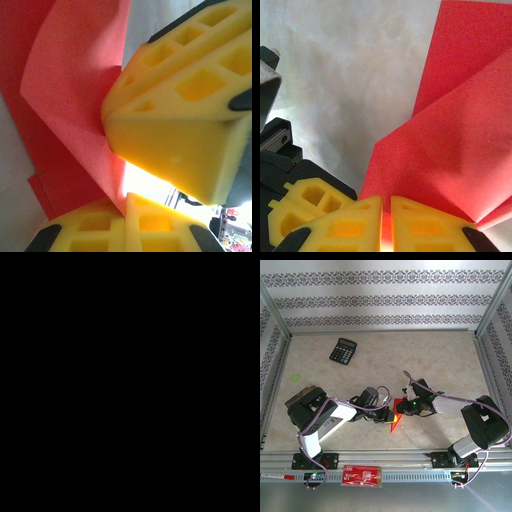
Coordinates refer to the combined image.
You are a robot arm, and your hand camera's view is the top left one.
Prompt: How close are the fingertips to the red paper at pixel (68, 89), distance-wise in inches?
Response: 2.2 in away.

